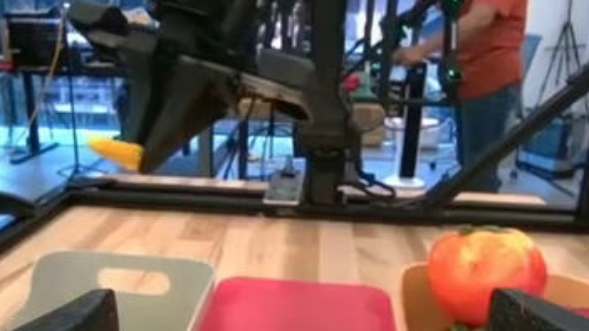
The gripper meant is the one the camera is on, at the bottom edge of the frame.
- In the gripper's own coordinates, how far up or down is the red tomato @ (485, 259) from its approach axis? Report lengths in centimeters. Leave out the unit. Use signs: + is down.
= 8.2
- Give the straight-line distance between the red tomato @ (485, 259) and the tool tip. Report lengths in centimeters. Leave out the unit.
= 26.7
